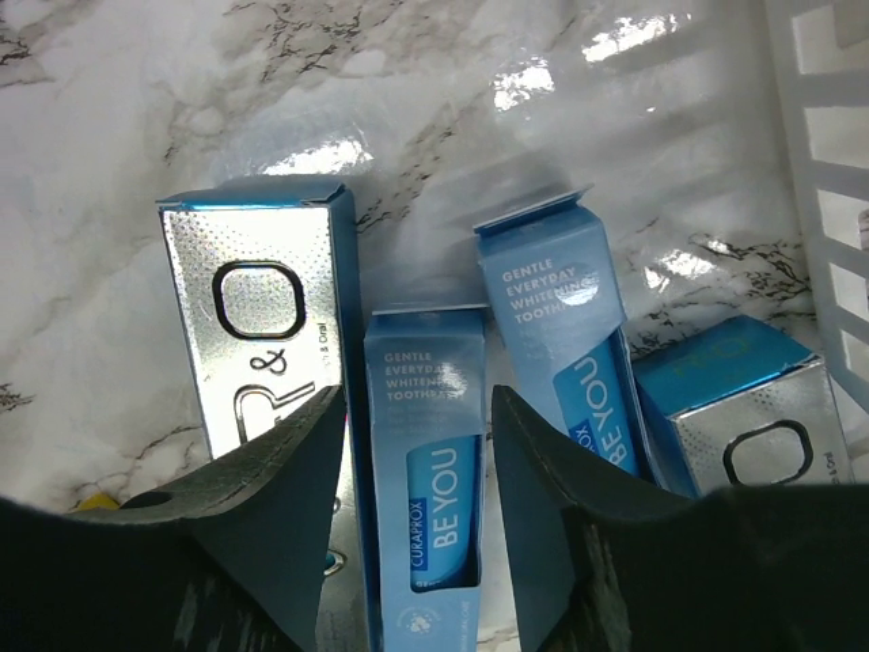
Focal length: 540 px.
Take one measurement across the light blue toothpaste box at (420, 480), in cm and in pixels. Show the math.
Real size ~ 4.0 cm
Opposite edges: (374, 482), (482, 479)
Size in pixels = sqrt((482 - 374)**2 + (482 - 479)**2) = 108 px
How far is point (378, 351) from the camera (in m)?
0.16
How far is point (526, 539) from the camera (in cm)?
9.6
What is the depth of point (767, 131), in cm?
16.7
